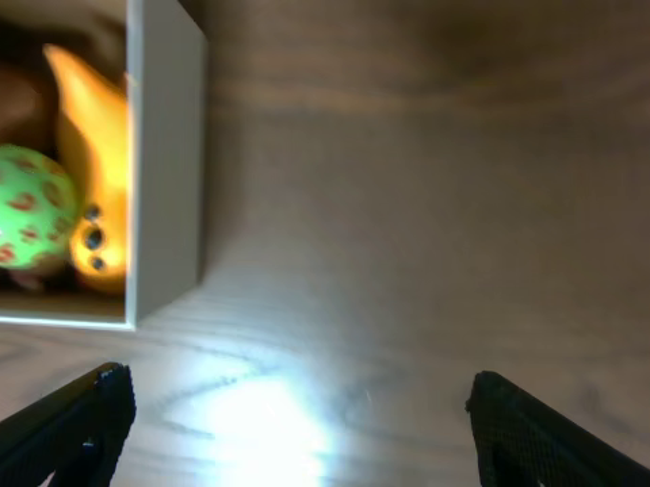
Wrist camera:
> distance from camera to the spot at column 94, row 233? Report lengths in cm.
24.4 cm
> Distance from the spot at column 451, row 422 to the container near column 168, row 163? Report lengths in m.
0.259 m
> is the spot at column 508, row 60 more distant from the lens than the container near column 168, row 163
yes
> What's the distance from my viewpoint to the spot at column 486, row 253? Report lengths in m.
0.307 m
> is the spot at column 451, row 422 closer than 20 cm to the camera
no
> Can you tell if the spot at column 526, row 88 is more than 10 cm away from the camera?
yes
